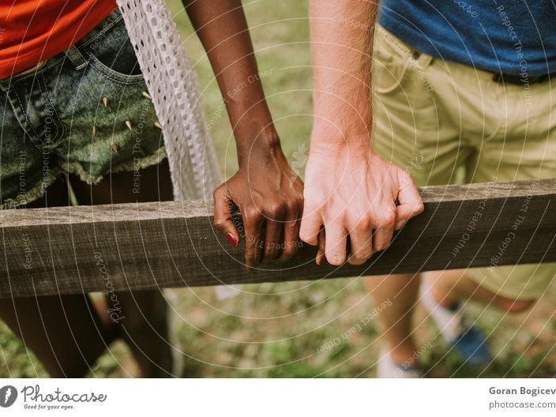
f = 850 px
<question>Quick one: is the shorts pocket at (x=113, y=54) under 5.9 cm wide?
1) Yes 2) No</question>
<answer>2</answer>
